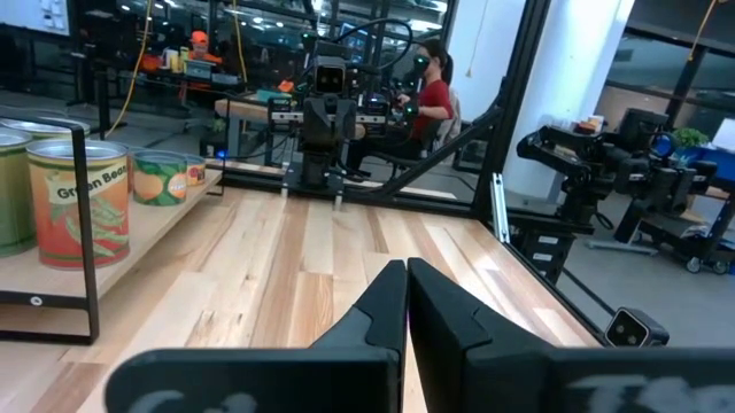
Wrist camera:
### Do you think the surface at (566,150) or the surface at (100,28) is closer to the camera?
surface at (566,150)

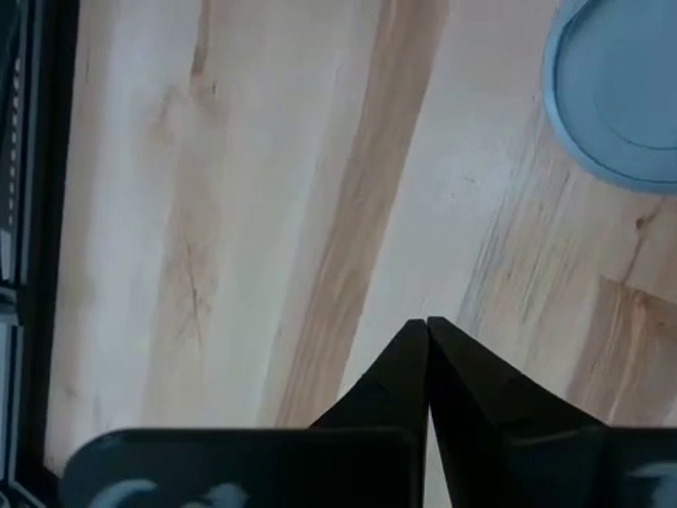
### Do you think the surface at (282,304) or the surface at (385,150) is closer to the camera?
surface at (385,150)

